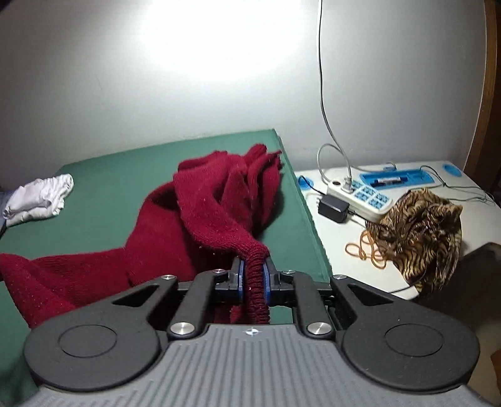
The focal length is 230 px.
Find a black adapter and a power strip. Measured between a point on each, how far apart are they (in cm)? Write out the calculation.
Black adapter: at (333, 208), depth ≈ 49.9 cm
Power strip: at (368, 202), depth ≈ 49.5 cm
Difference across the image ≈ 9.1 cm
Depth difference = 49.9 − 49.5 = 0.4 cm
Distance = √(difference across the image² + depth difference²) = √(9.1² + 0.4²) = 9.1 cm
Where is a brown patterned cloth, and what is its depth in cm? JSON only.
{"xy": [418, 235], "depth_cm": 36.0}
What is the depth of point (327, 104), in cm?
60.8
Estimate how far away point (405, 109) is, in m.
0.603
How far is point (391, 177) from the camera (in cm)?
63.2
